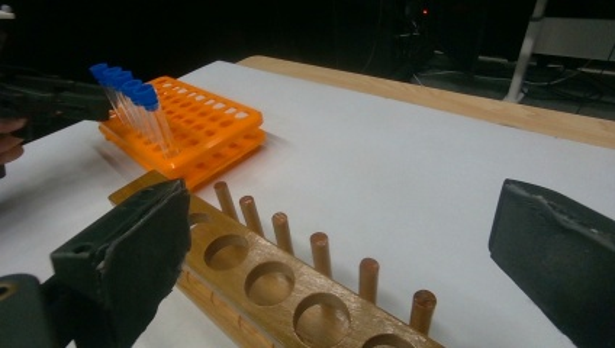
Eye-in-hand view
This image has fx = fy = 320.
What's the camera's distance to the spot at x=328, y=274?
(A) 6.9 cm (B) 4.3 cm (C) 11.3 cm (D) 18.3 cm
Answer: D
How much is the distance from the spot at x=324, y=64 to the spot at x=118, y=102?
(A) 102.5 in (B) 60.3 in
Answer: B
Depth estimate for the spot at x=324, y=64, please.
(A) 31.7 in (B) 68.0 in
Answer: B
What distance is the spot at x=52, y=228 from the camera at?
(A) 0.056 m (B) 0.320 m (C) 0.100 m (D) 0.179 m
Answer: B
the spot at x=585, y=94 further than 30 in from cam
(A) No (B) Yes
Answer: B
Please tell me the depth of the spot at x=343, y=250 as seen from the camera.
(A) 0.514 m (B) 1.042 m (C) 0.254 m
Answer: C
